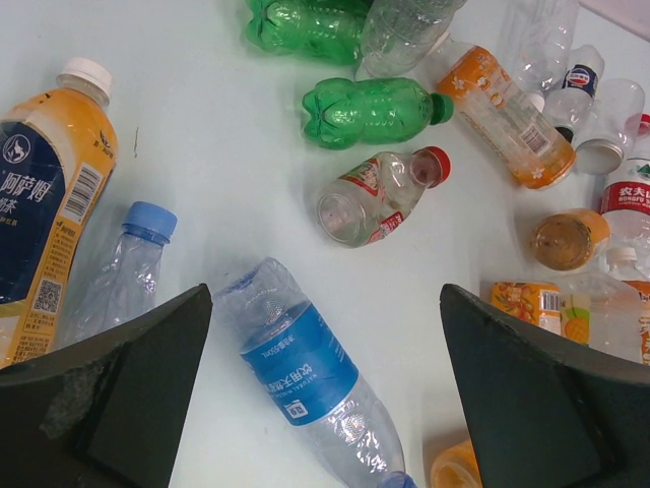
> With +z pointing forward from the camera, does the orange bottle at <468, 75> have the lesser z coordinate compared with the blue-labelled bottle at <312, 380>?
no
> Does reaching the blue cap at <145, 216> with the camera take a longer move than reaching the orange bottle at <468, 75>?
no
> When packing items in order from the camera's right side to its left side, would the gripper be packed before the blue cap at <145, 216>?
yes
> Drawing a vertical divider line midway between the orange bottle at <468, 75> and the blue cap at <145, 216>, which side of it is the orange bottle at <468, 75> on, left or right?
right
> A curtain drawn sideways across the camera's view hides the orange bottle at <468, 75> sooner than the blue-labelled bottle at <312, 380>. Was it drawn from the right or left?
right
